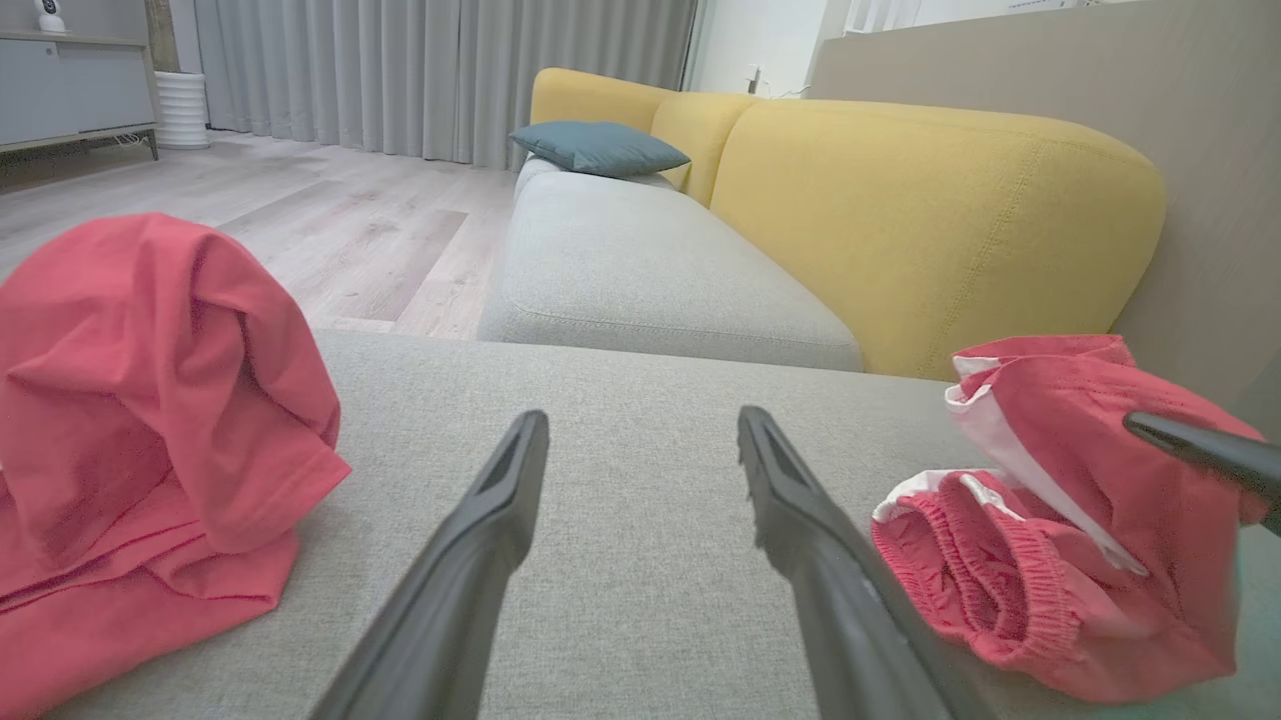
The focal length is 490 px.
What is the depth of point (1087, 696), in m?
0.20
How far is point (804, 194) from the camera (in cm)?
102.7
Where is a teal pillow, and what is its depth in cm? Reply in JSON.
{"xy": [598, 146], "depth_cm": 159.3}
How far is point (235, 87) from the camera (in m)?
2.93
